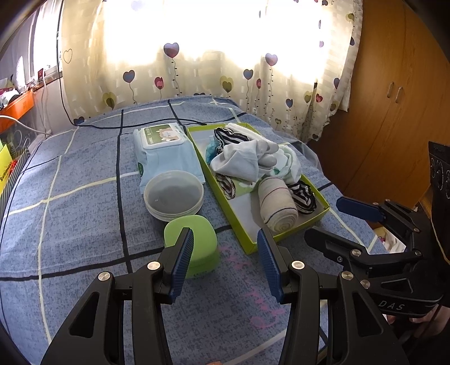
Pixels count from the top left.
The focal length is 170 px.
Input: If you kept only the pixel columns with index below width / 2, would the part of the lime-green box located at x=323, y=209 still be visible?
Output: No.
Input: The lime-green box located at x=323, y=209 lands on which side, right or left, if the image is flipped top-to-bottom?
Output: Right.
